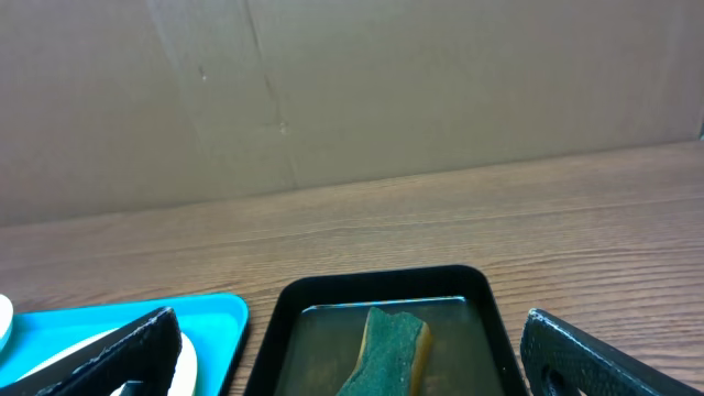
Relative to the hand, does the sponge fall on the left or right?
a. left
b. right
b
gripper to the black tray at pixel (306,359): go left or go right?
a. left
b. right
a
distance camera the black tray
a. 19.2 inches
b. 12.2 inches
b
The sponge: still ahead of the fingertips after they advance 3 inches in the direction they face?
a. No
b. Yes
b
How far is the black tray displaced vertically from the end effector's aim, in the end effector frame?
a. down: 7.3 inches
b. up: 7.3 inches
a
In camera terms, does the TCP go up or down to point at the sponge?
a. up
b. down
b
